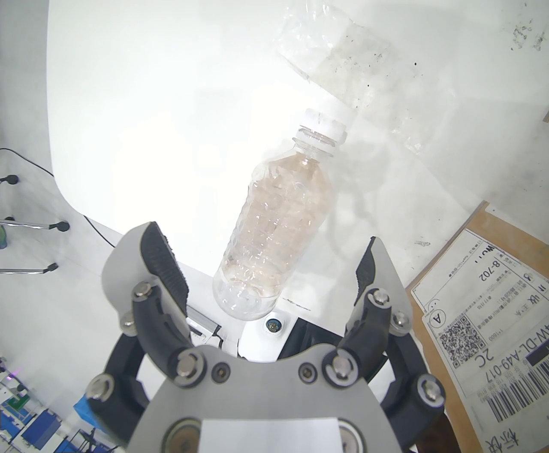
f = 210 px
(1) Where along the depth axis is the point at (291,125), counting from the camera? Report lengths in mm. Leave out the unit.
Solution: 170
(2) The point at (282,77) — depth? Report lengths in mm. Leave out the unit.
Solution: 157
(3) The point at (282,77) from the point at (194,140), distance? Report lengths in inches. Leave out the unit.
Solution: 3.8
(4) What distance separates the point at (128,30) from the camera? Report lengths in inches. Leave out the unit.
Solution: 6.5
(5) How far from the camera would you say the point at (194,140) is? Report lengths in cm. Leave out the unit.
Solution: 19.5
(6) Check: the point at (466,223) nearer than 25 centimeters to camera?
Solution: Yes
